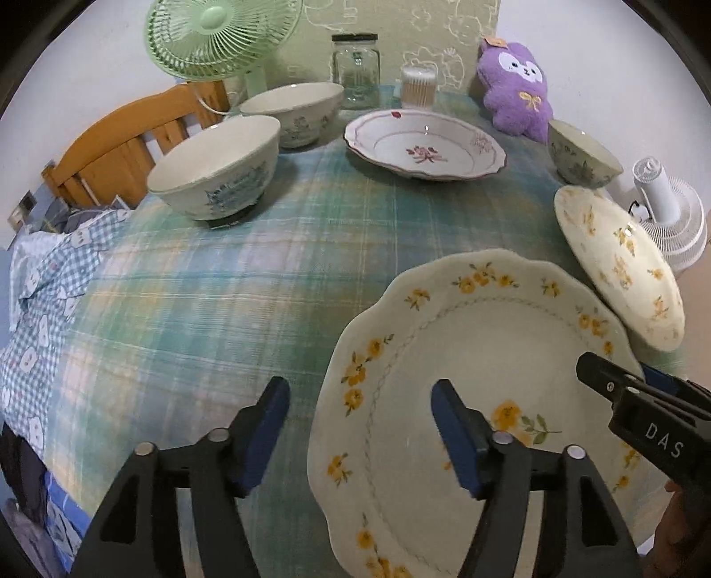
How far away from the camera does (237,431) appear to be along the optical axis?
0.239 feet

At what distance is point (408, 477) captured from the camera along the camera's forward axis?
0.119m

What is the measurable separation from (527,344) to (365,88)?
421 millimetres

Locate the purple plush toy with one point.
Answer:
(517, 91)

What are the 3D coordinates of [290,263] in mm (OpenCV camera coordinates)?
(-51, -35, 197)

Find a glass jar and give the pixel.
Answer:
(355, 71)

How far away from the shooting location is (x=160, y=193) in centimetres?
14.9

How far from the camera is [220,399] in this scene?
0.148m

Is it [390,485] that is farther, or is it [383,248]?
[383,248]

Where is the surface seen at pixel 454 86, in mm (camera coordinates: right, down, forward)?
(194, -454, 390)

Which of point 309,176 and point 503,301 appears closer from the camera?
point 503,301

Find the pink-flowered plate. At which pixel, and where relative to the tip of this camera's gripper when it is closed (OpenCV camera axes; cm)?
[424, 144], offset (7.9, -23.3, 14.7)

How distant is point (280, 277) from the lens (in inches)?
7.52

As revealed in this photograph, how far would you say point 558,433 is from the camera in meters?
0.127

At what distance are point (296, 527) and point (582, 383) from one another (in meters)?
0.200

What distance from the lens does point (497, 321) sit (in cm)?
15.6

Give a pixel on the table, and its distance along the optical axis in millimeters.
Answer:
[213, 283], 191 millimeters

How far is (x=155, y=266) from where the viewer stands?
0.205 metres

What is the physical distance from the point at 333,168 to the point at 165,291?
206mm

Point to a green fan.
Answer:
[213,41]

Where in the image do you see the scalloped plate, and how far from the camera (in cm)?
[481, 369], 14.7 cm

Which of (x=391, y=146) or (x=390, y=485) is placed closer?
(x=390, y=485)

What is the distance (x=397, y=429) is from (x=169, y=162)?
0.287 meters
